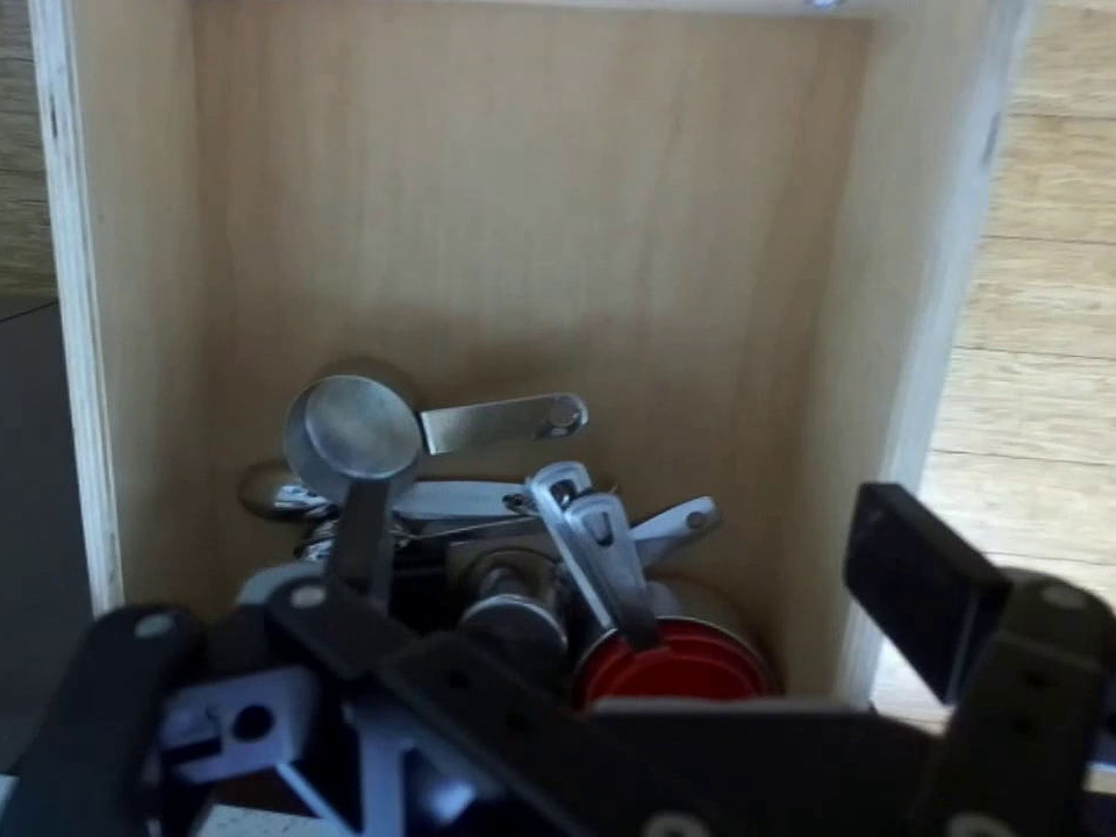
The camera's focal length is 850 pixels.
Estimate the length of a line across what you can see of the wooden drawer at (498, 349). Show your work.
Physical size ≈ 26.6 cm
Edges: (66, 349), (949, 349)
Size in pixels = 949 - 66 = 883 px
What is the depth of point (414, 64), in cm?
32.0
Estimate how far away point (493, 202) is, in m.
0.331
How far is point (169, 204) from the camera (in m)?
0.317
